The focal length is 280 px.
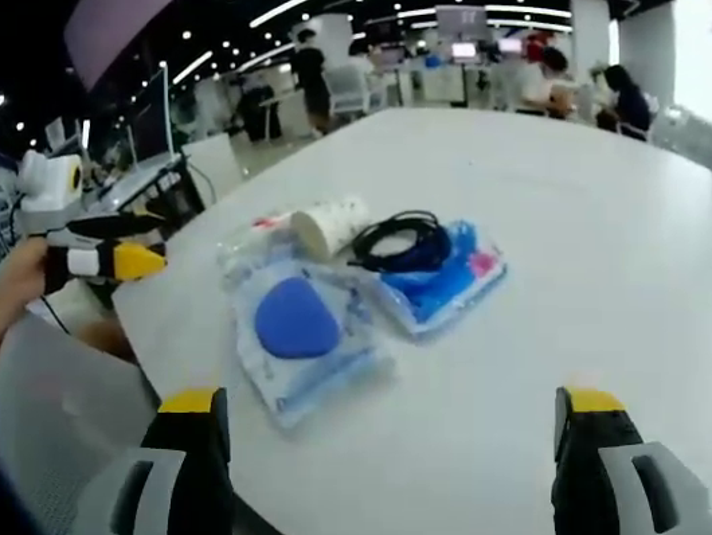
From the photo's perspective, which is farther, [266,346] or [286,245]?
[286,245]

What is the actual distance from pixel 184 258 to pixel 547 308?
1.761ft

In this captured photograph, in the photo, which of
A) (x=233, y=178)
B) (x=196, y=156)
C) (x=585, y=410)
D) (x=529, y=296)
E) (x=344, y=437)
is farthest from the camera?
(x=233, y=178)

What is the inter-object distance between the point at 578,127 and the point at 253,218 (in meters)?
1.019

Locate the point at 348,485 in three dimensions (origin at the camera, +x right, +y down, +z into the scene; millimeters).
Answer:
(-10, 148, 153)

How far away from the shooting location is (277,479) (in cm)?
16.3

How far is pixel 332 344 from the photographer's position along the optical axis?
0.238 m

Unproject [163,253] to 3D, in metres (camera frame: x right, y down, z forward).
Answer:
(-0.383, -0.027, 0.469)

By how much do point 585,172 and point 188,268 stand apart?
748 mm

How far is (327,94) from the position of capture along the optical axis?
293.6 centimetres

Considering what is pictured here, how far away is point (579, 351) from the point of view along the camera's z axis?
179 mm

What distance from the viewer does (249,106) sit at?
13.376ft

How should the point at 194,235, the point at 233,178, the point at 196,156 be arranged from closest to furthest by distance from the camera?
1. the point at 194,235
2. the point at 196,156
3. the point at 233,178

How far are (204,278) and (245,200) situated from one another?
0.250m

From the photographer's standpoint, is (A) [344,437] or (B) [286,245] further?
(B) [286,245]

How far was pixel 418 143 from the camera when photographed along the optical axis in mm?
635

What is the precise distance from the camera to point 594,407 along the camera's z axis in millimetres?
65

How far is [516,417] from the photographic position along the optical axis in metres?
0.160

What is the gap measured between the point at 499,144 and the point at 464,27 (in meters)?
2.939

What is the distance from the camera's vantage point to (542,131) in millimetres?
630

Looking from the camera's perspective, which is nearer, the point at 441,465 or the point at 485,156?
the point at 441,465

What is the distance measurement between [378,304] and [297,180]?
1.354 feet

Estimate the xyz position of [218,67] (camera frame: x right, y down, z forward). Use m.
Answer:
(-2.660, -3.610, 3.840)
